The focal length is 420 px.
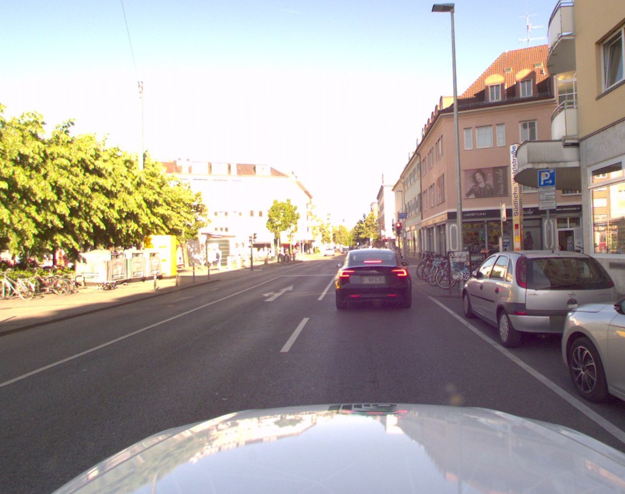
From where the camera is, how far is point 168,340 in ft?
24.7

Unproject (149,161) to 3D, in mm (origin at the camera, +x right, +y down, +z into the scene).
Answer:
(-9726, -5155, 26912)

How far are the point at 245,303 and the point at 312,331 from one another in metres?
4.88

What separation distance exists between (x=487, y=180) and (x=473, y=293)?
23.9 metres

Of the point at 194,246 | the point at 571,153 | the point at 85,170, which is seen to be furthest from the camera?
the point at 194,246

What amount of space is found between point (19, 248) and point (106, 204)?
457 centimetres

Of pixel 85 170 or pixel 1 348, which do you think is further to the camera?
pixel 85 170

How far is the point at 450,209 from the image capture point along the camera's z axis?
98.7 ft

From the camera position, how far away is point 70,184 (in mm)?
17092

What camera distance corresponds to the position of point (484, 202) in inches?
1149

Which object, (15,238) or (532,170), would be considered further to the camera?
(15,238)

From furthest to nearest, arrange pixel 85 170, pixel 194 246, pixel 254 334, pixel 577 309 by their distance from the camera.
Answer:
pixel 194 246, pixel 85 170, pixel 254 334, pixel 577 309

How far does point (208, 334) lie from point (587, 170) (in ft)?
36.4

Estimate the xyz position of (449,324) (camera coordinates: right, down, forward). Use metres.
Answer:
(2.62, 1.45, 7.68)

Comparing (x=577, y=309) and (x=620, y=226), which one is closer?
(x=577, y=309)

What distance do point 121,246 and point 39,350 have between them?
17.0 m

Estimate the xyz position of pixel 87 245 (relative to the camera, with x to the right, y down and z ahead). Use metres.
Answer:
(-10.79, -0.09, 21.93)

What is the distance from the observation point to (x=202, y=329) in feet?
27.4

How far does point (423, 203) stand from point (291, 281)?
2650cm

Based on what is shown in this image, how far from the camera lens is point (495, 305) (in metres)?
6.35

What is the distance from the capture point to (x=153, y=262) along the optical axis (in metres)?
23.1

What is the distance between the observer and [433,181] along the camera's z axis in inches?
1398

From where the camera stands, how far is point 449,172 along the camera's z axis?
3025 cm
